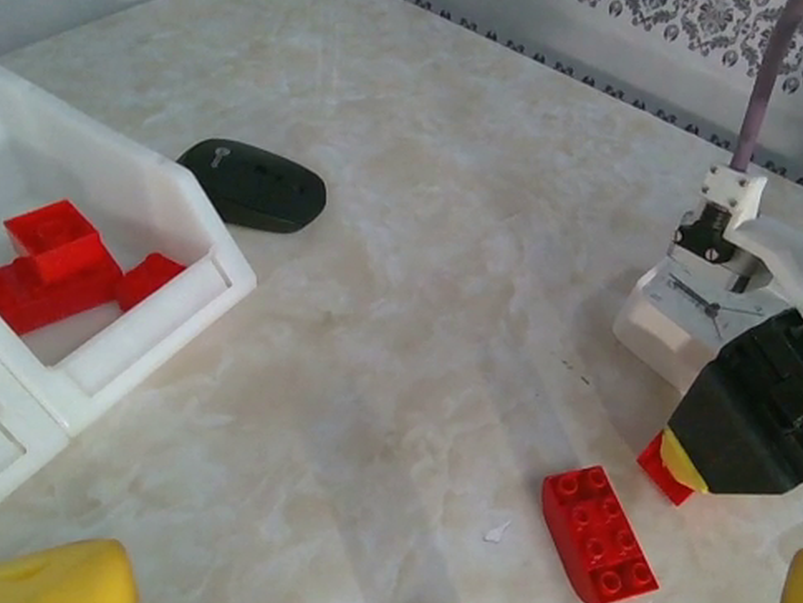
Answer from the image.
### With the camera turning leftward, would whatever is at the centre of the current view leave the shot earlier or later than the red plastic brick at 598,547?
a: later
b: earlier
a

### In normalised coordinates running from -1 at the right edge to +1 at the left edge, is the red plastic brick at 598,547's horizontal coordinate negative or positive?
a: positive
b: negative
b

